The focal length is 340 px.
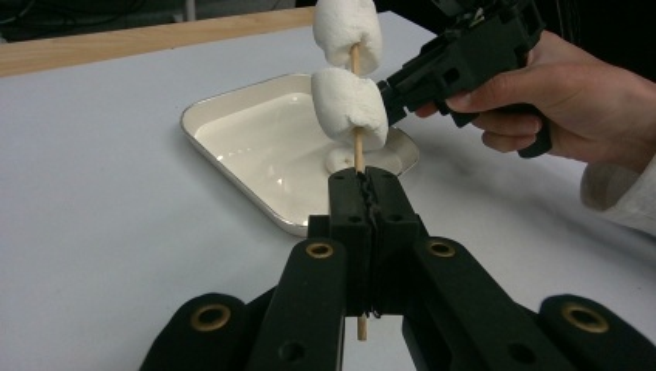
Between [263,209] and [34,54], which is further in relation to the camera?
[34,54]

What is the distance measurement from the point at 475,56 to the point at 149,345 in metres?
0.235

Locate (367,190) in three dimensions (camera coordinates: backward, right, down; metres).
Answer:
(-0.095, 0.011, 0.001)

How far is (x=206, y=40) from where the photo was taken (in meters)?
0.414

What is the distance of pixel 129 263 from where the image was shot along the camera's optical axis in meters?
0.184

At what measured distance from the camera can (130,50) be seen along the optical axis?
1.211ft

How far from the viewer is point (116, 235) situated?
0.194 m

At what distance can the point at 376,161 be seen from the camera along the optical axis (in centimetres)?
28.8

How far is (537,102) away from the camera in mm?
216

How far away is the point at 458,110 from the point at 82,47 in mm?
384

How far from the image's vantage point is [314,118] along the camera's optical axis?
0.314 metres

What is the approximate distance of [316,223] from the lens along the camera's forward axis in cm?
9.0

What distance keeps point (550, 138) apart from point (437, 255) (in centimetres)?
23.5

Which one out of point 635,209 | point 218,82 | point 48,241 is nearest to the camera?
point 48,241

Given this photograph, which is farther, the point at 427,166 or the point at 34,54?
the point at 34,54

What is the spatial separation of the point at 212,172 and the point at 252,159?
32 mm

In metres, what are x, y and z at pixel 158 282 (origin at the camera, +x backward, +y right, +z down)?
(-0.180, -0.091, 0.052)

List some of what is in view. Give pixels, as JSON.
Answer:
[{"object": "skewer", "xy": [356, 147]}]
